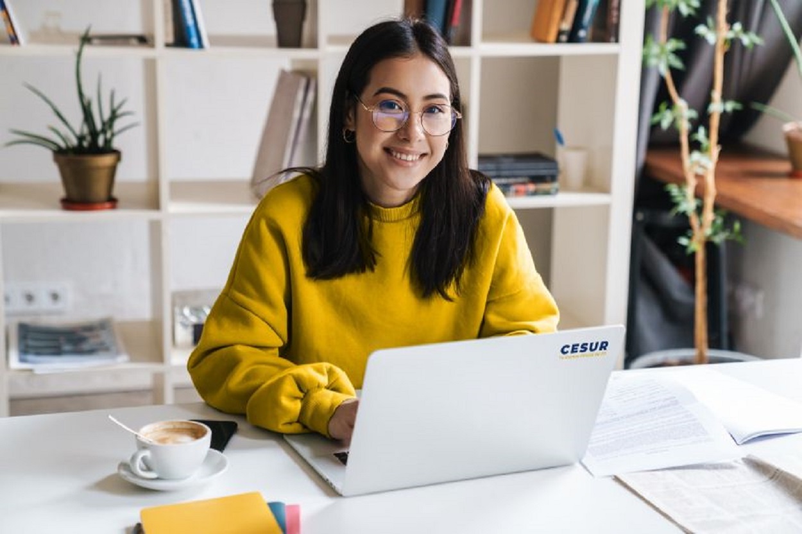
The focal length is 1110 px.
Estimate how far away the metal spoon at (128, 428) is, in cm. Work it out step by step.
Opposite edges: (107, 415), (153, 443)
True size across the view ≈ 6.5 cm
Size in pixels = sqrt((153 - 107)^2 + (443 - 415)^2) = 54 px
Depth = focal length * true size / size in pixels = 1110 * 6.5 / 54 = 133.6 cm
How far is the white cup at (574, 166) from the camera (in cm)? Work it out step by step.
Opposite edges: (575, 148), (573, 191)
True size across the view ≈ 12.0 cm
Size in pixels = sqrt((575 - 573)^2 + (191 - 148)^2) = 43 px
Depth = focal length * true size / size in pixels = 1110 * 12.0 / 43 = 309.8 cm
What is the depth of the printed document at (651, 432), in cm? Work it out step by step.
Opposite edges: (581, 463), (736, 445)
True size across the view ≈ 21.3 cm
Size in pixels = sqrt((736 - 581)^2 + (463 - 445)^2) = 156 px
Depth = focal length * true size / size in pixels = 1110 * 21.3 / 156 = 151.6 cm
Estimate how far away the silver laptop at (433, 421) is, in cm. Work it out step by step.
Opposite edges: (285, 436), (606, 389)
True size across the view ≈ 38.1 cm
Size in pixels = sqrt((606 - 285)^2 + (436 - 389)^2) = 324 px
Depth = focal length * true size / size in pixels = 1110 * 38.1 / 324 = 130.5 cm
